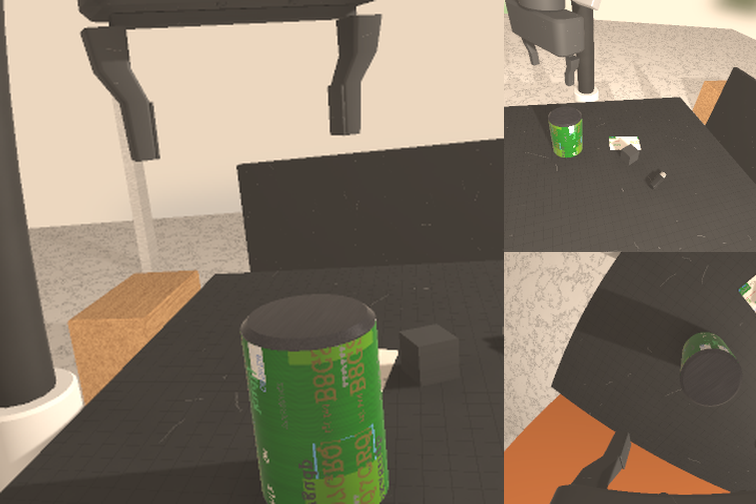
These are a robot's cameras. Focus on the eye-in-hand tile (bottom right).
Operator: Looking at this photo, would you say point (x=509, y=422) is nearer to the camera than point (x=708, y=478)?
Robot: Nope.
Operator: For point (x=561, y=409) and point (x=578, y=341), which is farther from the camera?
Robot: point (x=561, y=409)
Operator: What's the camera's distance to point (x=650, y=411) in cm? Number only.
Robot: 38
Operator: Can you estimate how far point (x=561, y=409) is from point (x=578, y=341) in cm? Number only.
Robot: 25
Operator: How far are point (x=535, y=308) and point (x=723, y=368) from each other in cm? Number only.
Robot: 130
